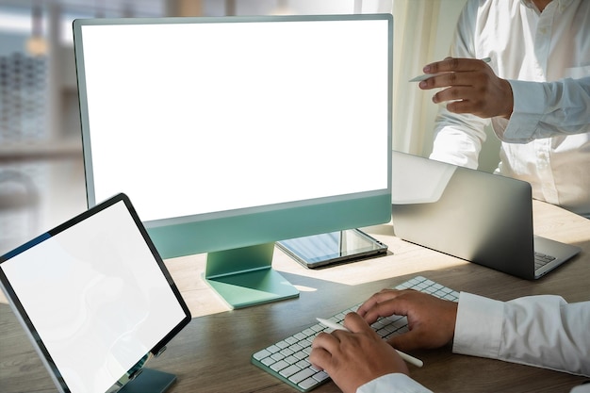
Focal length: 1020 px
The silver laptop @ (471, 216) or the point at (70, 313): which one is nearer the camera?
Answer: The point at (70, 313)
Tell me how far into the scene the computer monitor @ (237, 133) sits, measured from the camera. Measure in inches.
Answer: 59.0 in
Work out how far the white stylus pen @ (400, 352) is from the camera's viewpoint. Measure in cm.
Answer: 138.4 cm
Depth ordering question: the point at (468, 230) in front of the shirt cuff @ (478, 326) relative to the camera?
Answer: No
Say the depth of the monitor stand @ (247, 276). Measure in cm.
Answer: 162.2 cm
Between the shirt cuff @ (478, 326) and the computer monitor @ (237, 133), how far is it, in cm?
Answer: 44.3 cm
